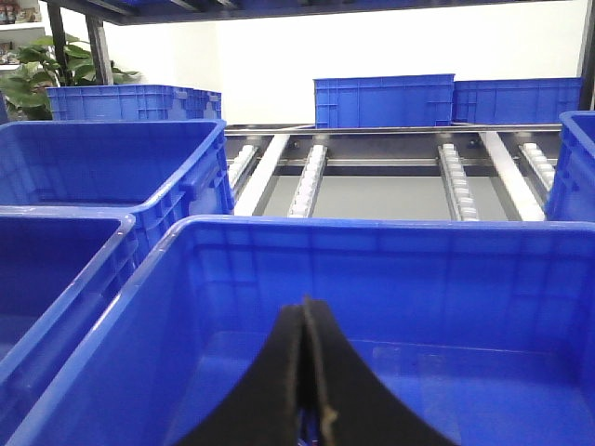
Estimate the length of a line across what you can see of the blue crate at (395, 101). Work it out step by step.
Actual size ≈ 41.2 cm
Edges: (316, 104), (452, 99)
Size in pixels = √((452 − 316)² + (104 − 99)²) = 136 px
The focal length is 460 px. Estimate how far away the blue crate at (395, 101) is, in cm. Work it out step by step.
Distance = focal length × actual size ÷ size in pixels = 460 × 41.2 ÷ 136 = 139.4 cm
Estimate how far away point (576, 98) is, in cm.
161.6
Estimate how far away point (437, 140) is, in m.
1.082
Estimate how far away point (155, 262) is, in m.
0.428
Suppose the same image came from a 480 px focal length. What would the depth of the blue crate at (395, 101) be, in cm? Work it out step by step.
Distance = focal length × actual size ÷ size in pixels = 480 × 41.2 ÷ 136 = 145.4 cm
